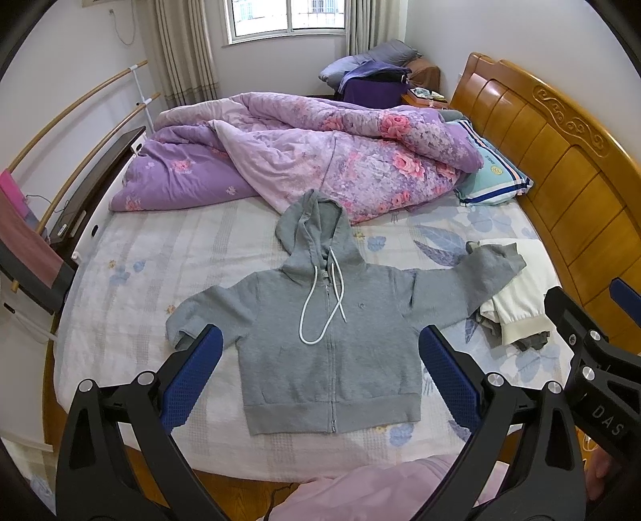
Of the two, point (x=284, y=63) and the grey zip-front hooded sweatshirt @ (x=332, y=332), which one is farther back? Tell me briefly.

My answer is point (x=284, y=63).

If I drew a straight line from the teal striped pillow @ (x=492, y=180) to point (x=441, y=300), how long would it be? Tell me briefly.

Roughly 0.630 m.

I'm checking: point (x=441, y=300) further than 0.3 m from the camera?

yes

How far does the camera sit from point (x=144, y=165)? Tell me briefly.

0.895 m.

